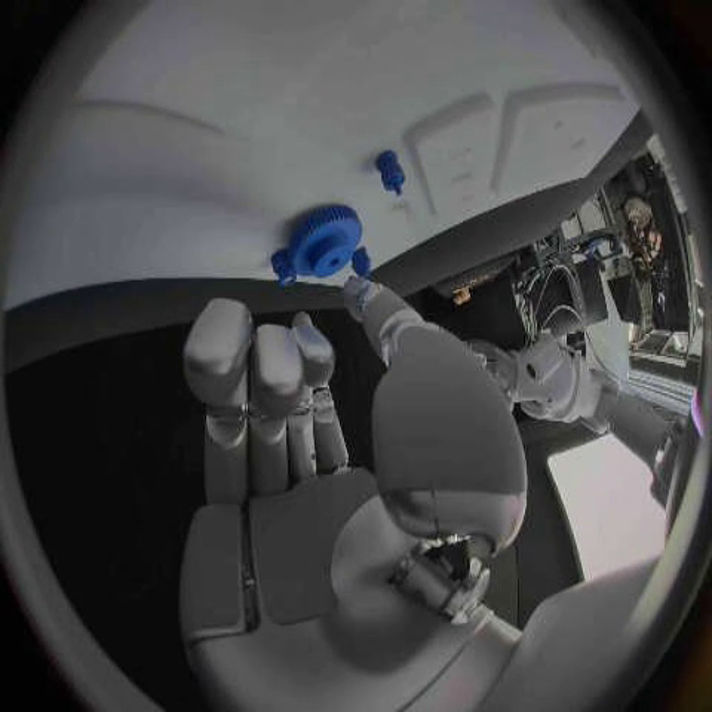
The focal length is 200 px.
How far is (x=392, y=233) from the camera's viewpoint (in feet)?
0.634

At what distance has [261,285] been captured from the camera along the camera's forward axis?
0.211 m

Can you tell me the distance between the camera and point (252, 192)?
0.086 m

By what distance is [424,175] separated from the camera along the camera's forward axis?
10.9cm

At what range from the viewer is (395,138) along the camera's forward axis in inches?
3.25

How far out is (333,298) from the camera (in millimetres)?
391

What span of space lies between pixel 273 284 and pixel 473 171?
221mm

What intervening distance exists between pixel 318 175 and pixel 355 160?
0.022 m

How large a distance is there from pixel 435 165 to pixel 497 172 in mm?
74

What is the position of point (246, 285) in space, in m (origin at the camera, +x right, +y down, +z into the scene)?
(-0.113, -0.061, 0.195)

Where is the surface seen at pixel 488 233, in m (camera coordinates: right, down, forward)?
(0.245, -0.175, 0.282)

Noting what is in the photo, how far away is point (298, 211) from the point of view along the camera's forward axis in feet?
0.383

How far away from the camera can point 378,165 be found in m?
0.096

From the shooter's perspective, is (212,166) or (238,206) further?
(238,206)

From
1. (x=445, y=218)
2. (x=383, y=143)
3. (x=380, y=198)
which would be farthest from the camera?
(x=445, y=218)

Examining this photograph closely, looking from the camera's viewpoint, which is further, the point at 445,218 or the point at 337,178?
the point at 445,218

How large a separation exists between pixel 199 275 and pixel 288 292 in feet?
0.477

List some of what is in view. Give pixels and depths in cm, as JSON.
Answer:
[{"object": "blue gear", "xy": [324, 242], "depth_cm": 13.4}]
